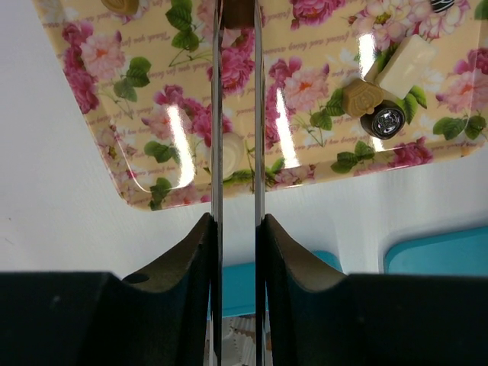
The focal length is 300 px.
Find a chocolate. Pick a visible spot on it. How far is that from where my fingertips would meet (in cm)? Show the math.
Where the fingertips would meet: pixel (237, 221), depth ≈ 14.9 cm
Chocolate: pixel (385, 122), depth ≈ 21.5 cm
Forward = object depth - fingertip depth = 21.5 - 14.9 = 6.6 cm
Right of the fingertips ≈ 10.5 cm
Down from the fingertips ≈ -6.3 cm
Total distance = √(forward² + right² + down²) = √(6.6² + 10.5² + (-6.3)²) = 13.9 cm
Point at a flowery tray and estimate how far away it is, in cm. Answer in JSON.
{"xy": [138, 70], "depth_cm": 21.8}
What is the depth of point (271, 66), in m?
0.213
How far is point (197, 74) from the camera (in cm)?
21.8
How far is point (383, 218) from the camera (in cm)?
27.1
